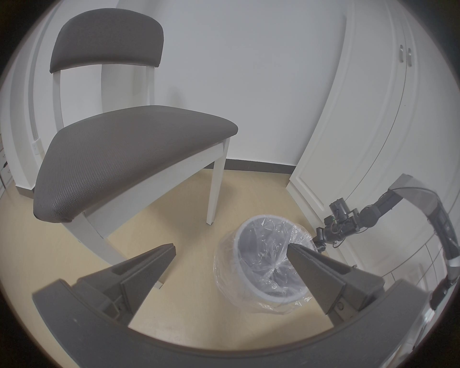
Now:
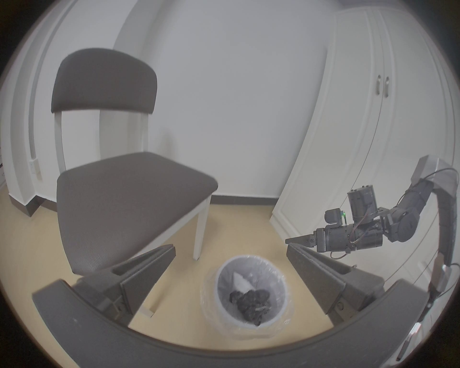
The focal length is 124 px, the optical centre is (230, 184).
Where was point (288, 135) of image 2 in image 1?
[308, 96]
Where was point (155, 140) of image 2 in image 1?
[162, 100]
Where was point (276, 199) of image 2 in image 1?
[293, 167]
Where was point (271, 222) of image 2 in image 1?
[288, 189]
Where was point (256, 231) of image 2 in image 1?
[273, 197]
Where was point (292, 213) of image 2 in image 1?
[313, 179]
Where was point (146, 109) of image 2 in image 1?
[152, 61]
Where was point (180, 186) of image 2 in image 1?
[192, 122]
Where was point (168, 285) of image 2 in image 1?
[179, 253]
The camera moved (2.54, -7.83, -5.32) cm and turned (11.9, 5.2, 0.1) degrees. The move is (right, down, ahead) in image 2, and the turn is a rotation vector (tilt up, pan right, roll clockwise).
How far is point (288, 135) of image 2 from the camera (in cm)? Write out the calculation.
Match in image 1: (308, 96)
Lens distortion: too large to triangulate
Depth ≈ 87.5 cm
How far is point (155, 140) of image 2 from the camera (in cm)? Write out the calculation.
Match in image 1: (162, 100)
Lens distortion: too large to triangulate
Depth ≈ 65.2 cm
